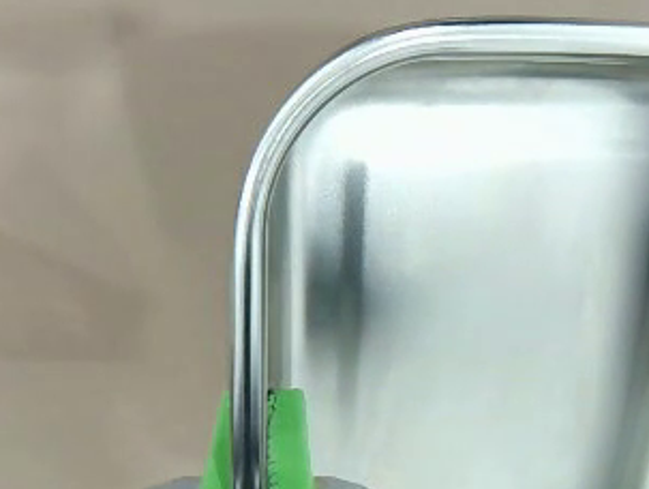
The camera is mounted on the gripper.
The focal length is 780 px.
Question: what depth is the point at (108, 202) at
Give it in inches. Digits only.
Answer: 13

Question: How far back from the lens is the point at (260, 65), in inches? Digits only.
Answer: 13

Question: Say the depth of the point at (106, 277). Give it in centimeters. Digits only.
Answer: 34

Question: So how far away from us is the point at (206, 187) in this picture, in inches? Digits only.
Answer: 13

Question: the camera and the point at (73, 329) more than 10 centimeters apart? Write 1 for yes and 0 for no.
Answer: 1

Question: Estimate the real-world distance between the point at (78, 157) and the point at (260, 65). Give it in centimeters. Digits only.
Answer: 9

